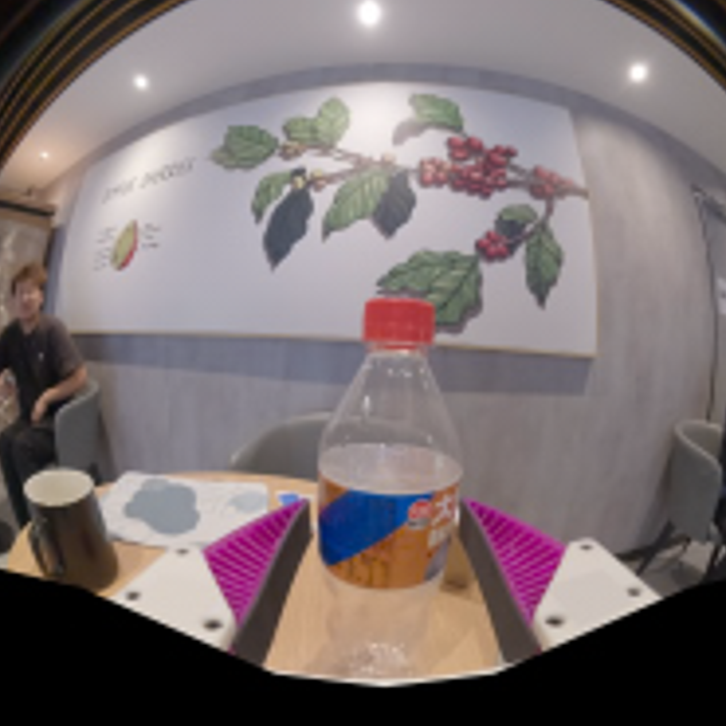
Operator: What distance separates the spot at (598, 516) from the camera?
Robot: Around 114.9 cm.
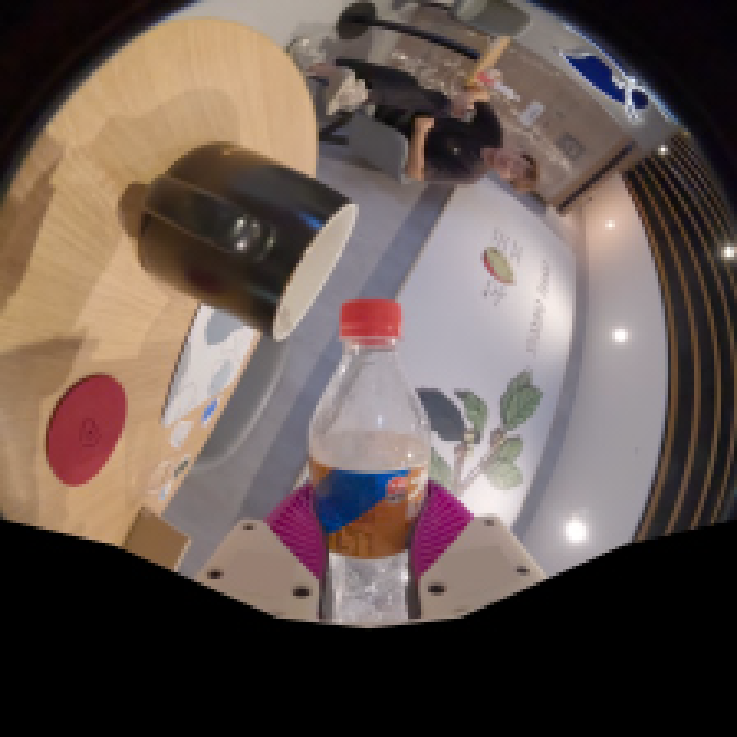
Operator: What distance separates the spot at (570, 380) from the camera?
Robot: Around 161.5 cm.
